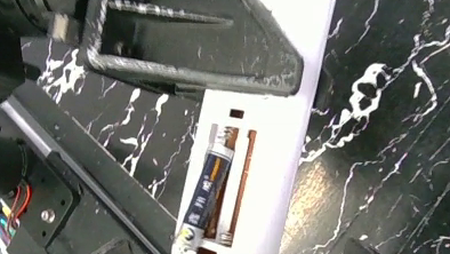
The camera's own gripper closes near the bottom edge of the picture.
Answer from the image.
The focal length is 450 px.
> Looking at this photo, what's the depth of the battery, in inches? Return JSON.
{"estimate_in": 7}
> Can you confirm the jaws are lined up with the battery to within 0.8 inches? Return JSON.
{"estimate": true}
